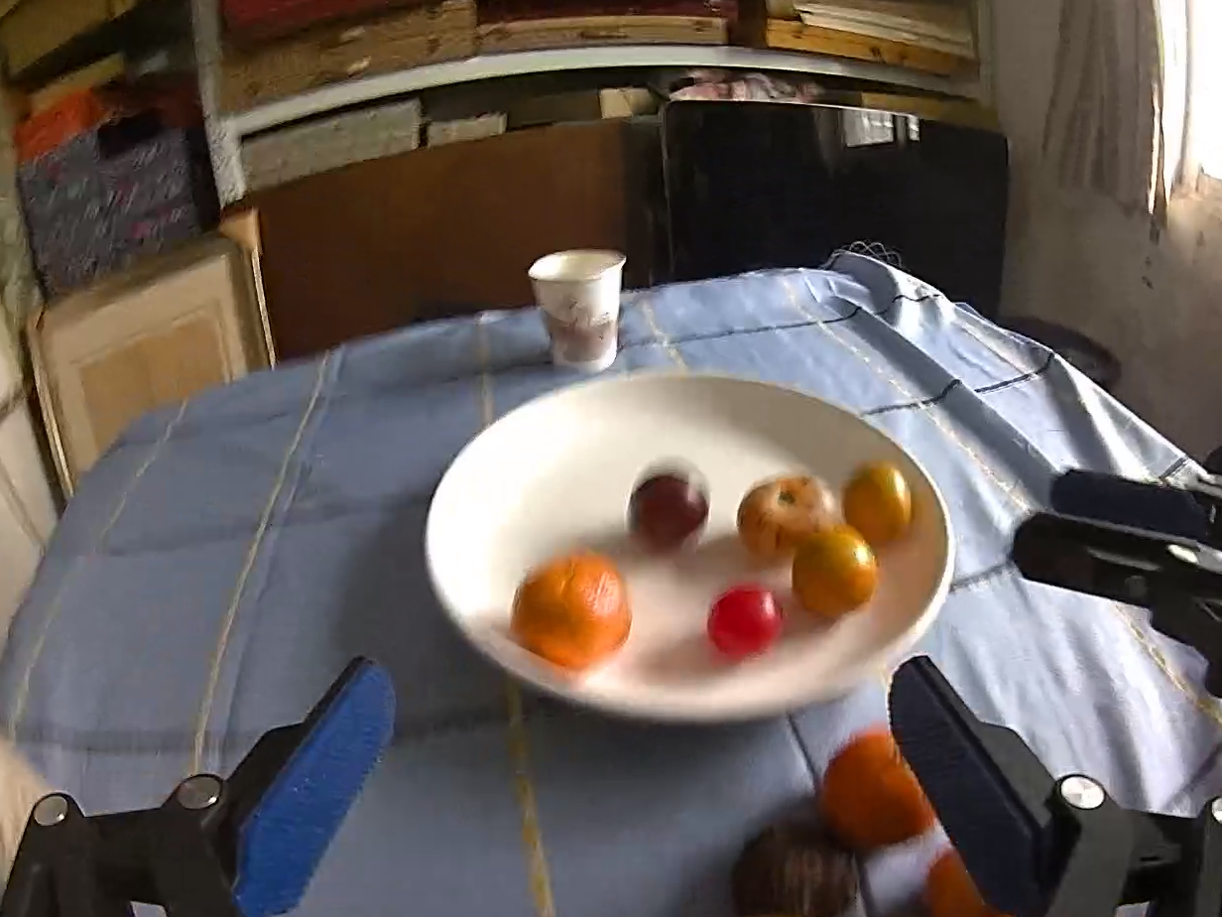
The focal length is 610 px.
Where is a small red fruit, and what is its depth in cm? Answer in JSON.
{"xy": [745, 618], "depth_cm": 23.4}
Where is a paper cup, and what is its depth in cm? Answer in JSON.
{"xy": [579, 282], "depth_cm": 43.2}
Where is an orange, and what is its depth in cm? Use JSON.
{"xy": [568, 613], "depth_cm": 22.2}
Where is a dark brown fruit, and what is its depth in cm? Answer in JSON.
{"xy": [794, 868], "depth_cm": 16.0}
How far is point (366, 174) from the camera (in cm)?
101.6
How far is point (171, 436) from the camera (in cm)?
43.5
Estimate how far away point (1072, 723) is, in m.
0.209
